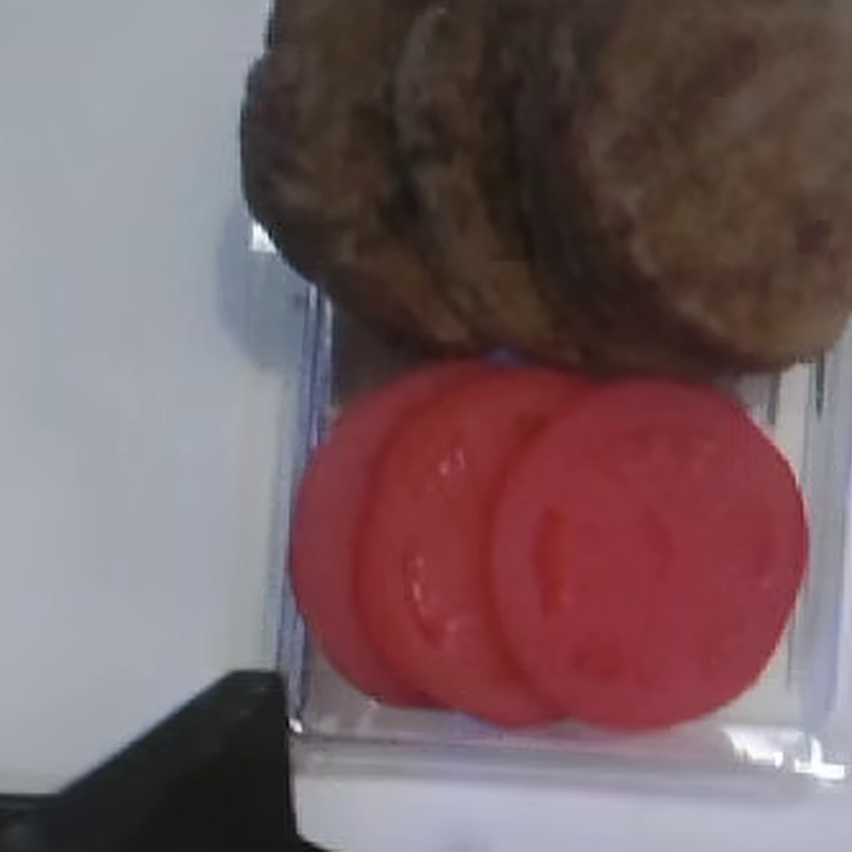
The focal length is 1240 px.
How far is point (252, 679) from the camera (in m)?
0.12
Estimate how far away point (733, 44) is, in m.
0.25
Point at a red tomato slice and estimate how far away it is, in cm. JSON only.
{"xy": [648, 523], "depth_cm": 27.6}
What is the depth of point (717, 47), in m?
0.25
